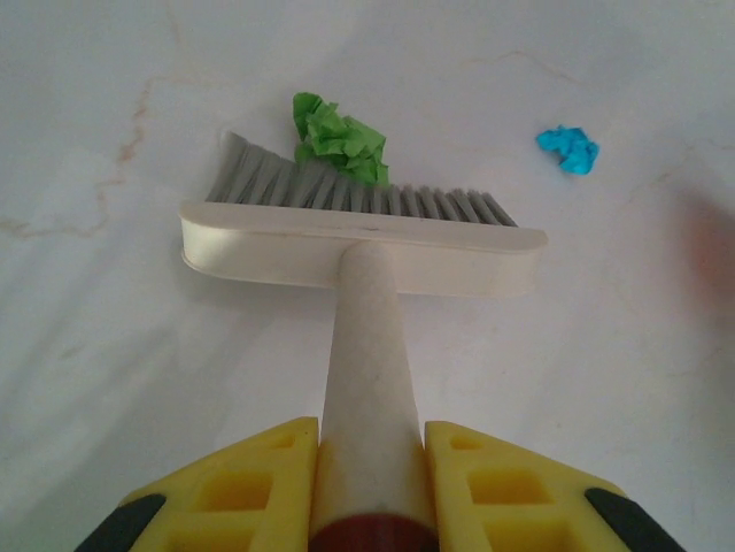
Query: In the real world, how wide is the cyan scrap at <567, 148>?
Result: It measures about 28 mm.
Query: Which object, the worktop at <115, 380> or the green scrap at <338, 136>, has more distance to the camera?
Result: Looks like the green scrap.
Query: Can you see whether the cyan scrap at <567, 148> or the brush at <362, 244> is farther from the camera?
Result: The cyan scrap is the more distant one.
